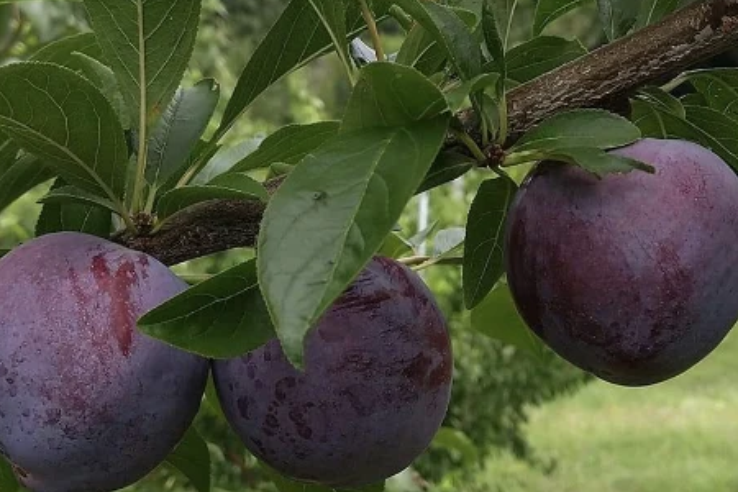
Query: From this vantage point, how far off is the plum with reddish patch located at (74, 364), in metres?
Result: ~0.410 m.
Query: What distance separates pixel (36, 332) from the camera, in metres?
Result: ~0.409 m.
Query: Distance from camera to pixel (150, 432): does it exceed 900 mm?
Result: Nope.
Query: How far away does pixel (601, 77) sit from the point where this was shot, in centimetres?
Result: ~40.8 cm.
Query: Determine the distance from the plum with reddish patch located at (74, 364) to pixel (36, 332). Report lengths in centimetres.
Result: ~1.1 cm.
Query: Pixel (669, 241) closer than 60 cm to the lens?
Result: Yep.
